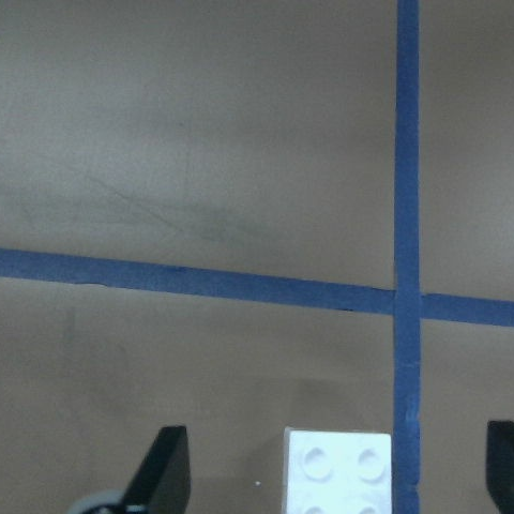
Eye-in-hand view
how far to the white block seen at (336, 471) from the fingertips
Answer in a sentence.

From the end effector fingertips to the white block seen at (336, 471) it is 1.2 centimetres.

